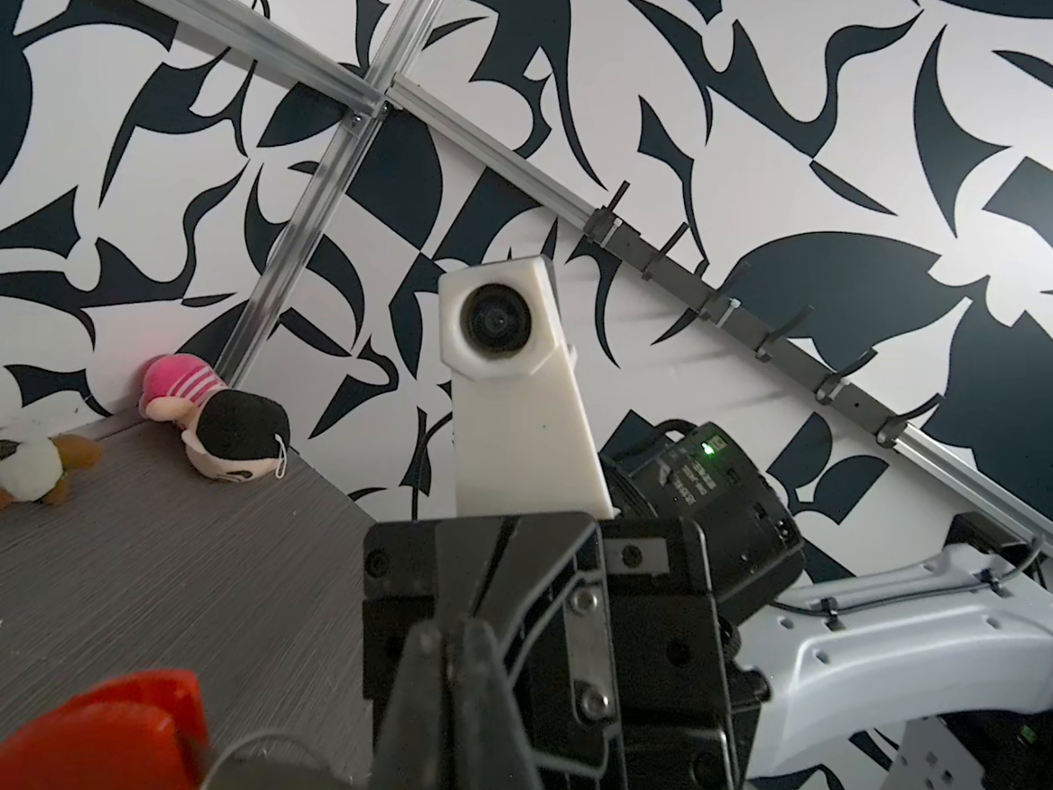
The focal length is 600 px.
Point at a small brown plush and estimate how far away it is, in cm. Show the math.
Pixel: (21, 463)
Edges: (18, 424), (29, 501)
Size in the image = √((29 - 18)² + (501 - 424)²) = 78 px
Physical size ≈ 6.6 cm
Distance = focal length × physical size / size in the image = 600 × 6.6 / 78 = 50.8 cm
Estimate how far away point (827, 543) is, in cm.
71.8
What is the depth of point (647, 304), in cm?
73.4
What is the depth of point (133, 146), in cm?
50.1
